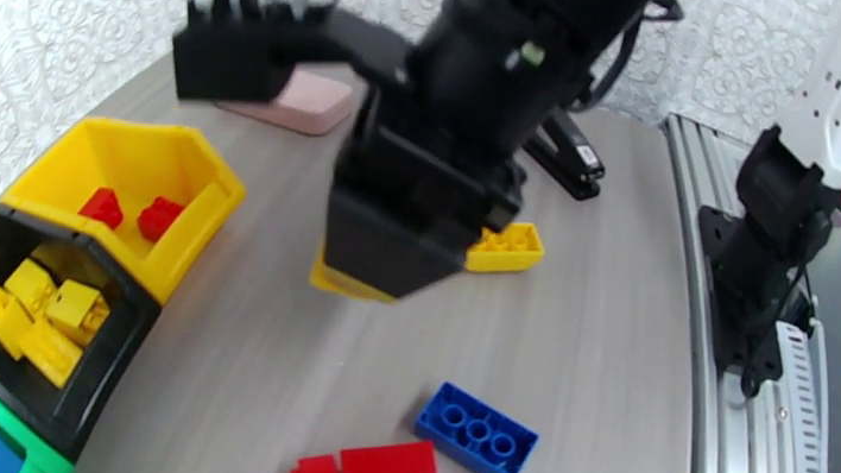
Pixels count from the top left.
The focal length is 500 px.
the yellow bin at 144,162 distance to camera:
14 inches
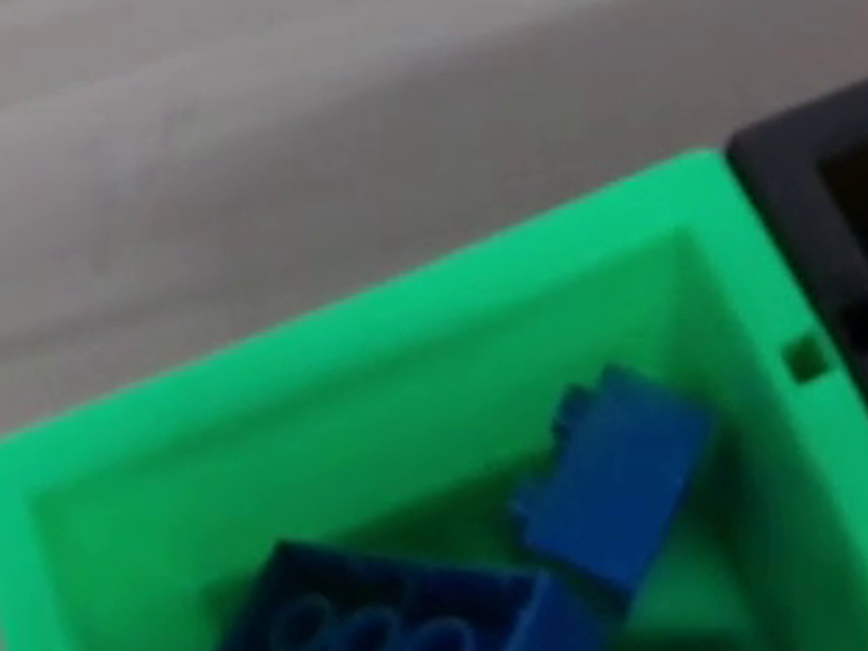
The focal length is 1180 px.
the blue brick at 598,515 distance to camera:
7 inches
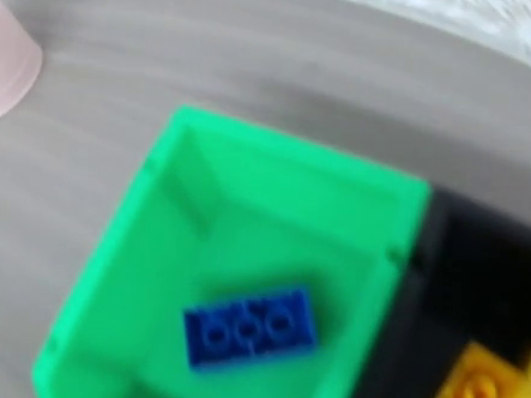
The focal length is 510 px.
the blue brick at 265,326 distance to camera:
10 inches
